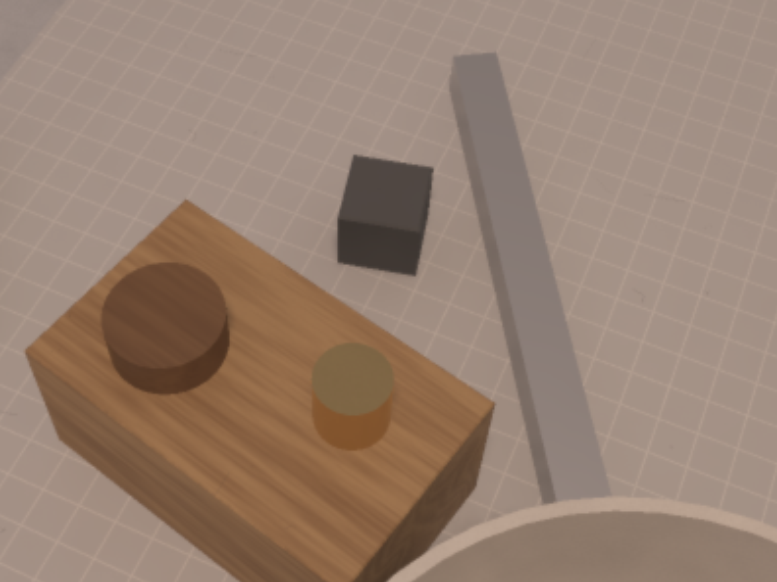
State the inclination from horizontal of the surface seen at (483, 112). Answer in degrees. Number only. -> 0
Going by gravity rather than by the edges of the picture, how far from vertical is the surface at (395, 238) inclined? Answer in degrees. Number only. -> 1
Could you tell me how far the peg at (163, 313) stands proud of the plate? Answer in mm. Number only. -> 13
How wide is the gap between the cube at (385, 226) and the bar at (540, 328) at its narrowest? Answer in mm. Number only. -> 16
